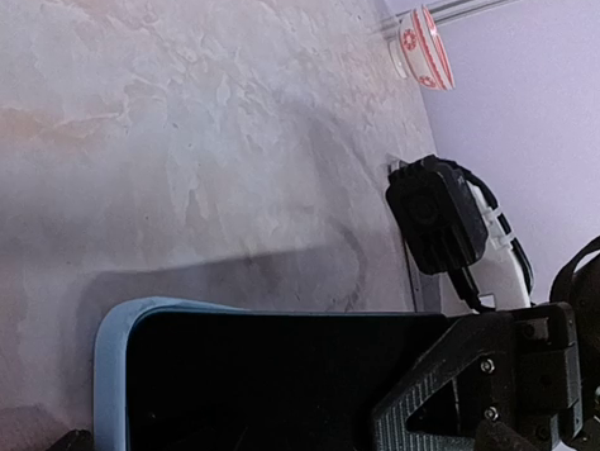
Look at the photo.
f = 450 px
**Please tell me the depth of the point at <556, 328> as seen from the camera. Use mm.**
The depth is 172 mm.

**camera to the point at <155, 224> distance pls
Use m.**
The depth is 0.135 m.

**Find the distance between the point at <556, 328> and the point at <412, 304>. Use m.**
It comes to 0.187 m.

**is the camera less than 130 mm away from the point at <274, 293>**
no

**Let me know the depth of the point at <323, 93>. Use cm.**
28.6 cm or so.

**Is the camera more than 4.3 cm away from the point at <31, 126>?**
yes

